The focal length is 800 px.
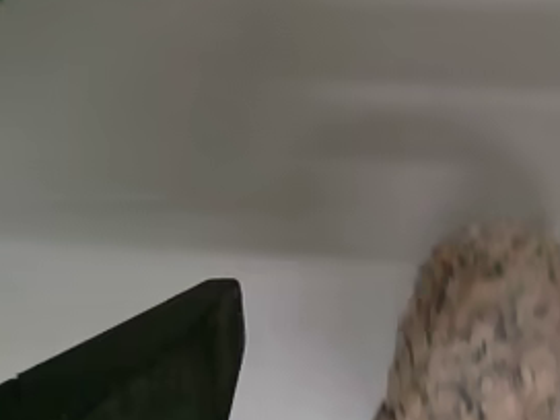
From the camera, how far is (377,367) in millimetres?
154

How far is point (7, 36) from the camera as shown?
170 mm

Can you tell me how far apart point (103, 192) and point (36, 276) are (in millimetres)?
22

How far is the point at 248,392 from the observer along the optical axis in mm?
161

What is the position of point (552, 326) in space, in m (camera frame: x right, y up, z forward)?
(0.041, -0.018, 0.118)

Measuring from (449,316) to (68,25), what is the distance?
0.319 ft

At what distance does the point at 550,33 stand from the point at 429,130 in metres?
0.029

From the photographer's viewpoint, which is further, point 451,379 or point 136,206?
point 136,206

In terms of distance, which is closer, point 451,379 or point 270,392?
point 451,379

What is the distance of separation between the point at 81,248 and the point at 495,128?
0.275 feet

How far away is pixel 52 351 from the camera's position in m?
0.171

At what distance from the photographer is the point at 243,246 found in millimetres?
159

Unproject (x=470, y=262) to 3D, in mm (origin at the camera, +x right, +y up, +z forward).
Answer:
(28, -8, 117)

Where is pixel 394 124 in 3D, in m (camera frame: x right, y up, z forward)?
(0.021, 0.016, 0.150)

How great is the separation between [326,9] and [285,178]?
3.3 centimetres

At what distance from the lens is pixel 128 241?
165 millimetres

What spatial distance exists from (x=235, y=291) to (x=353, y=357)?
5.3cm

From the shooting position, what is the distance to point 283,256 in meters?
0.158

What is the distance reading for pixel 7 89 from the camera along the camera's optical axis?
170 mm

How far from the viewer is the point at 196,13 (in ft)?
0.522
